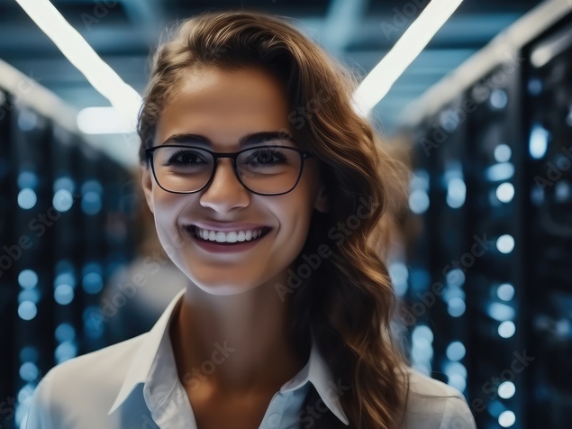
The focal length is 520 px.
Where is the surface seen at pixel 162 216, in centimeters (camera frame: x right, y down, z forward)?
(-25, 0, 104)

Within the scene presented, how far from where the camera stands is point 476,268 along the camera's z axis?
3.93 metres

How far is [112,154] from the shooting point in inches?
260

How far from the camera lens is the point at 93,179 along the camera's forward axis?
5.94 m

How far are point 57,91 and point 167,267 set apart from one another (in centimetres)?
272

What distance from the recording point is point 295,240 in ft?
3.55

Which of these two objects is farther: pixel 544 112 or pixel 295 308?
pixel 544 112

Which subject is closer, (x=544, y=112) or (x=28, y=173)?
(x=544, y=112)

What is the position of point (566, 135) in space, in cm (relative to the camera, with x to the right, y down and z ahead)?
(138, -39, 276)

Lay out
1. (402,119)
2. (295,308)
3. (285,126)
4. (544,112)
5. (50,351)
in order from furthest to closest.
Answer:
(402,119)
(50,351)
(544,112)
(295,308)
(285,126)

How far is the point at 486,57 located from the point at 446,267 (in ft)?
5.47

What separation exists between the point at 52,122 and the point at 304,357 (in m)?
4.11

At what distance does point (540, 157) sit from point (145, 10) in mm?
2699

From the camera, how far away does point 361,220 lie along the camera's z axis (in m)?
1.20

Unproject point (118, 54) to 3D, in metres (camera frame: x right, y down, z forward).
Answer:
(-1.48, -1.41, 4.43)

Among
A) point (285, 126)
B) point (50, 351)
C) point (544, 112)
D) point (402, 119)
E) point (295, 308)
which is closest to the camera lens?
point (285, 126)

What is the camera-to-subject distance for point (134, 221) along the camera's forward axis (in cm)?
611

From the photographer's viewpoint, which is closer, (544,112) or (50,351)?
(544,112)

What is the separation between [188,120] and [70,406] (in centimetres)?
70

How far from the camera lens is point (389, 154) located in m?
1.41

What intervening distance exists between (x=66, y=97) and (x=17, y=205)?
2.67 metres

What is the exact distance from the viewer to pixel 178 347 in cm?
124

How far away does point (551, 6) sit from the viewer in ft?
9.04
